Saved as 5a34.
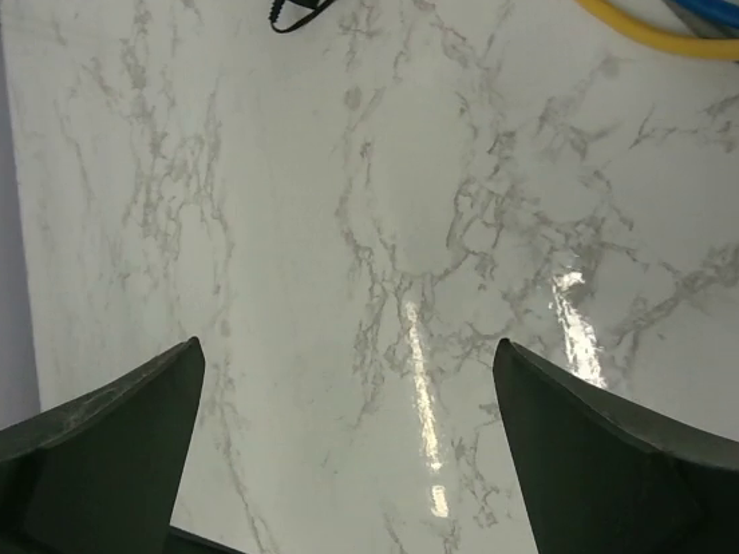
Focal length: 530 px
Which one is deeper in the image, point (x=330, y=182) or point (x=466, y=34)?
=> point (x=330, y=182)
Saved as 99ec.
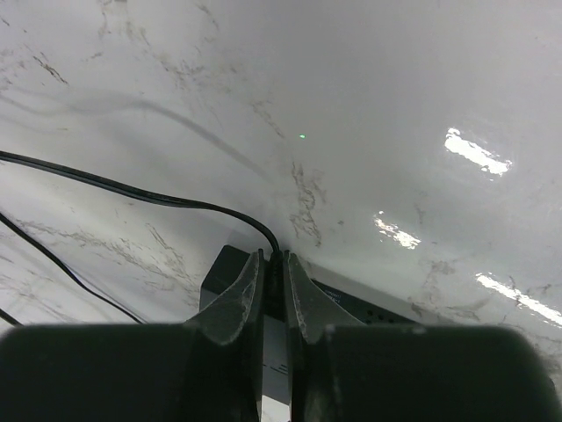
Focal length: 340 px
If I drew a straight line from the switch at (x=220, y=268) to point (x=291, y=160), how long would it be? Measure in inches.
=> 2.5 inches
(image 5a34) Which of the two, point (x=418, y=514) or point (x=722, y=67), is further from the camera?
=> point (x=418, y=514)
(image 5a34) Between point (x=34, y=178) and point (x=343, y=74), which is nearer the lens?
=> point (x=343, y=74)
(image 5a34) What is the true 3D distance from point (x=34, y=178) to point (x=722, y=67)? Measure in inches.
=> 30.4 inches
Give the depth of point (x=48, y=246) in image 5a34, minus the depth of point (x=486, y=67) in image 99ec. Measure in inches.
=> 22.8 inches
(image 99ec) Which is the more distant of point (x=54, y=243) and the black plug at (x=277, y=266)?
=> point (x=54, y=243)
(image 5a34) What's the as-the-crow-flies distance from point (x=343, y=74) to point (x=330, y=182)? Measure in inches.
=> 2.4 inches
